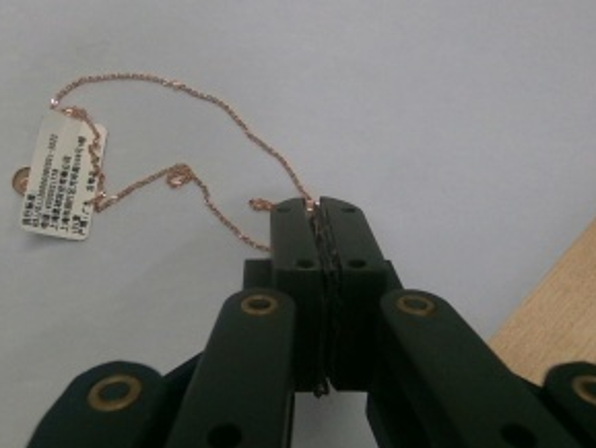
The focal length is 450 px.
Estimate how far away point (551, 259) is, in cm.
11.9
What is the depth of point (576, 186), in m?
0.125
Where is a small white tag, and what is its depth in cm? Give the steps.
Location: (62, 182)
Edges: (52, 234), (75, 118)
Size in pixels = √((75 − 52)² + (234 − 118)²) = 118 px
Real size ≈ 3.0 cm
Distance from the camera = focal length × real size / size in pixels = 450 × 3.0 / 118 = 11.4 cm
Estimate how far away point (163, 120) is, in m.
0.115
